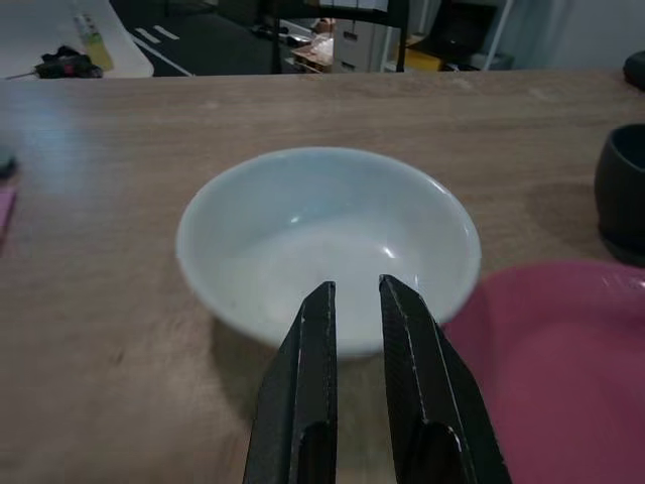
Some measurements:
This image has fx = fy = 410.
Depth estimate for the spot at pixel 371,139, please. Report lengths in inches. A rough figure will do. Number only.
15
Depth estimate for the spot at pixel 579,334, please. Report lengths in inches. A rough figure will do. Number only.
9
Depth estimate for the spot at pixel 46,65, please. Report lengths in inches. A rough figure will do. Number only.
48
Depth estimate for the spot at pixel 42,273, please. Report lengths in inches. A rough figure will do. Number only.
10
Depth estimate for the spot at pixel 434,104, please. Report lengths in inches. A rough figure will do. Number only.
18
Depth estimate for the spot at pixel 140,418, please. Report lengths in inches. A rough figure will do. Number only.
7
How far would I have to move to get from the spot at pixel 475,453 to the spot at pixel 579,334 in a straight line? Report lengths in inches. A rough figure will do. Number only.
8
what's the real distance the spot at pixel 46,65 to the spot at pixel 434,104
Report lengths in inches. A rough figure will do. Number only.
50
